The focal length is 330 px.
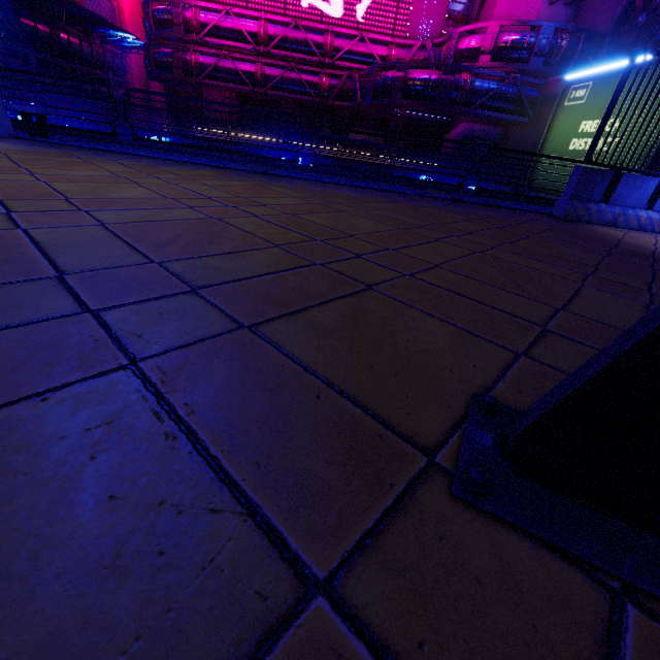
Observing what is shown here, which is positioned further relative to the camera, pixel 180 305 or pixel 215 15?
pixel 215 15

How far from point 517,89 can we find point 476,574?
26.7 meters

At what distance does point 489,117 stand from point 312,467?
2806 centimetres

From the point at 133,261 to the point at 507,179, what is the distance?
27.2 m

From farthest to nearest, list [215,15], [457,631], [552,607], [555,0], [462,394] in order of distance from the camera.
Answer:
1. [215,15]
2. [555,0]
3. [462,394]
4. [552,607]
5. [457,631]

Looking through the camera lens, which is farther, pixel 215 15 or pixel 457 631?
pixel 215 15

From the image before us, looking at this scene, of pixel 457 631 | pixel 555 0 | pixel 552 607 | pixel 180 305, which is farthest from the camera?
pixel 555 0

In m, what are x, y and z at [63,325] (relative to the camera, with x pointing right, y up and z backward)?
(-1.00, 0.02, -1.24)

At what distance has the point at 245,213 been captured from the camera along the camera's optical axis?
329 centimetres

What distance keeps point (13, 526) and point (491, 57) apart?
28.1 m

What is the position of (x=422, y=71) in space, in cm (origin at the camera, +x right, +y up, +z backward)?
(559, 1564, -1998)

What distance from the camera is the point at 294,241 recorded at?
265cm

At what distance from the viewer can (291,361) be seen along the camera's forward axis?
1230 mm

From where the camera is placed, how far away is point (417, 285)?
2.15 meters

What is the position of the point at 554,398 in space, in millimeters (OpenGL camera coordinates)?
(568, -174, -835)

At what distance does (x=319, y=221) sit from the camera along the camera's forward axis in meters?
3.46

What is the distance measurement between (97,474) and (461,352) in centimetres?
134

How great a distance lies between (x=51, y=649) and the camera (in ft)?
1.65

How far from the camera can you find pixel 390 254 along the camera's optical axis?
2.71 meters

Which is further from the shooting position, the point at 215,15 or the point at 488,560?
the point at 215,15

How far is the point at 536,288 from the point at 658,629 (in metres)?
2.21

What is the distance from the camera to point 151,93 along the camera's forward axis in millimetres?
9109

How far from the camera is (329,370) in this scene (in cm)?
121
